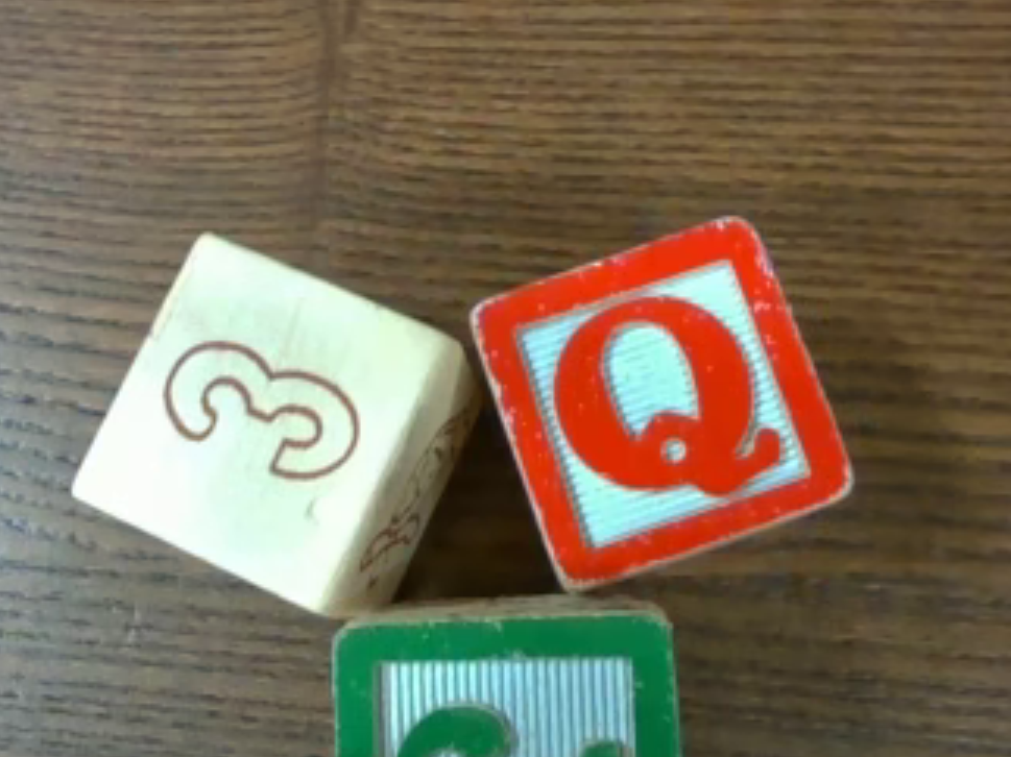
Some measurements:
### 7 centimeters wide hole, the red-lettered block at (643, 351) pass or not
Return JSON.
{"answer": true}

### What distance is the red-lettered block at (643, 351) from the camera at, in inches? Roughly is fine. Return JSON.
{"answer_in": 4}

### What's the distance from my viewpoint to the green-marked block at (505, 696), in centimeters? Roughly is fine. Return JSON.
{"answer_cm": 9}

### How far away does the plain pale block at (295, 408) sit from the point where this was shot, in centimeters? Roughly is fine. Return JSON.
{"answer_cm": 10}

